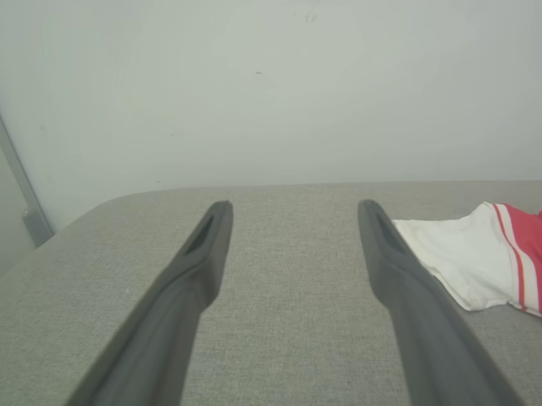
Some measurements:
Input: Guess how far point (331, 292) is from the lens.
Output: 291 mm
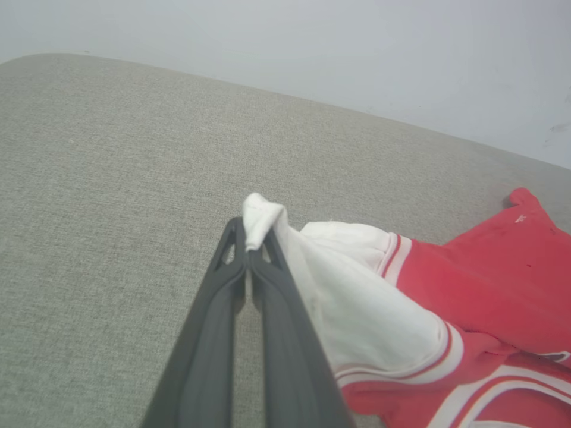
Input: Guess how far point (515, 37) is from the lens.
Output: 608 mm
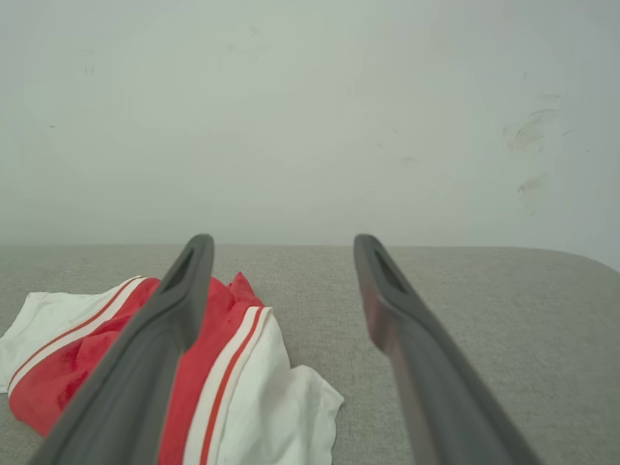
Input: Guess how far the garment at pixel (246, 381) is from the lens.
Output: 196 mm
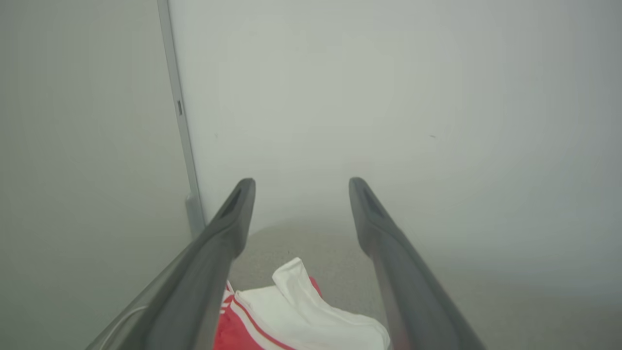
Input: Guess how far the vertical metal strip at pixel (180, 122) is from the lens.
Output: 662 mm
